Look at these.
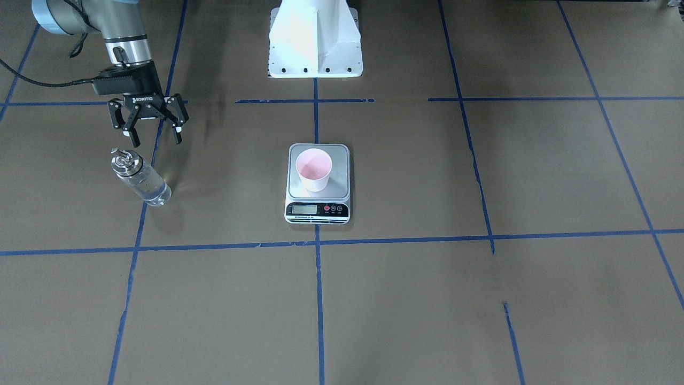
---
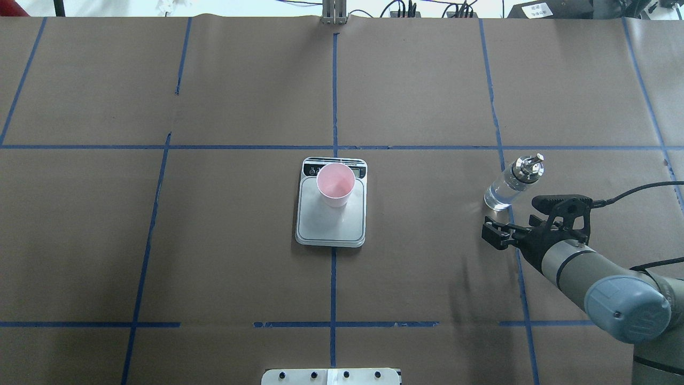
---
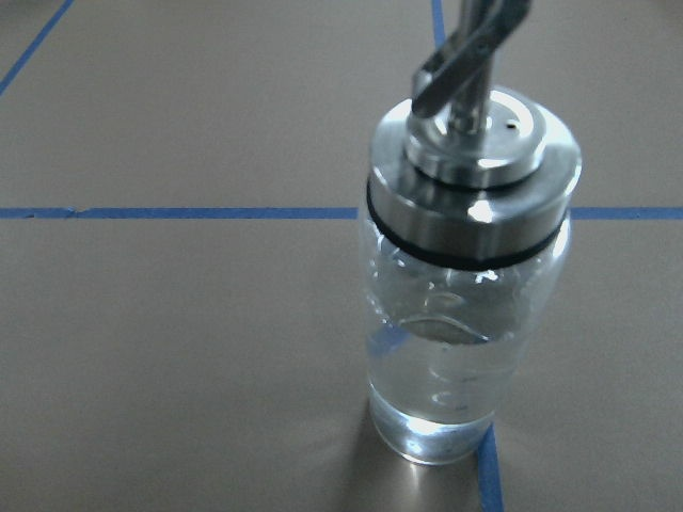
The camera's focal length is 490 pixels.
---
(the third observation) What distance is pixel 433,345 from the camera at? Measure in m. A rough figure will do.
0.15 m
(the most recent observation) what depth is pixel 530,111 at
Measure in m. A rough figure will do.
0.12 m
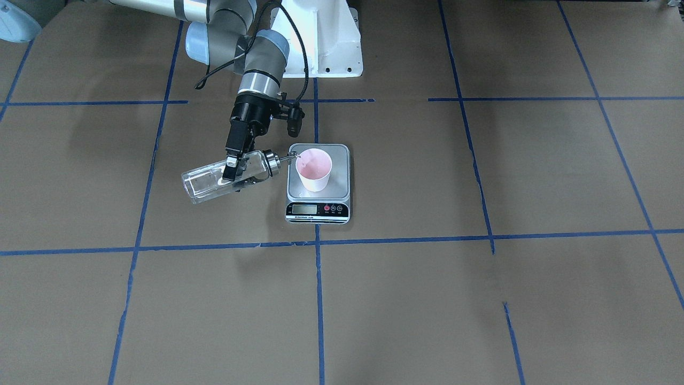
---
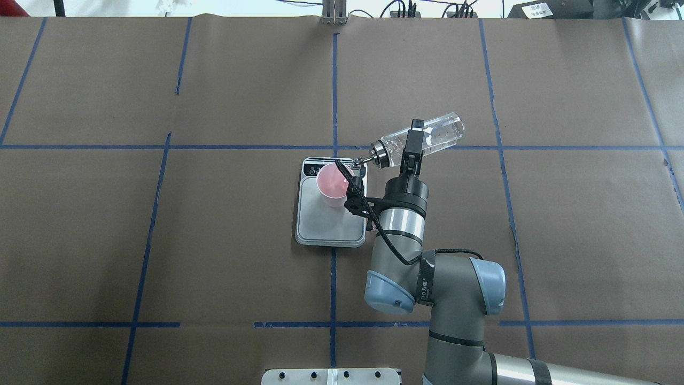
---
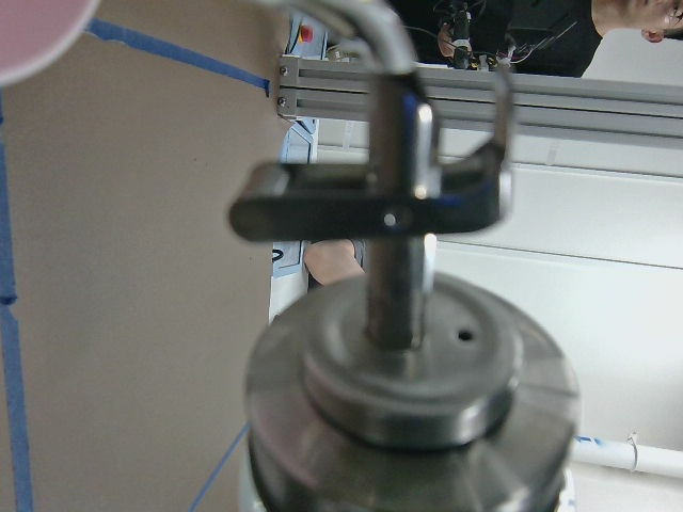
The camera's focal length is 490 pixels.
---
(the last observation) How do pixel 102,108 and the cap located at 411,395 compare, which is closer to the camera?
The cap located at 411,395
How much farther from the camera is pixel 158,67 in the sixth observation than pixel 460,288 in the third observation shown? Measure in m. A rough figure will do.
0.19 m
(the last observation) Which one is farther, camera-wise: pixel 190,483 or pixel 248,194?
Pixel 190,483
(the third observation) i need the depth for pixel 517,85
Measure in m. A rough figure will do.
0.41 m
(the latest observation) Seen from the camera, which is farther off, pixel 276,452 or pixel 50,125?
Pixel 50,125
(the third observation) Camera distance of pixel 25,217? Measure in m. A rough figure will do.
0.35 m
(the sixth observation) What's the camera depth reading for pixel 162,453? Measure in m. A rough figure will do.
0.39 m
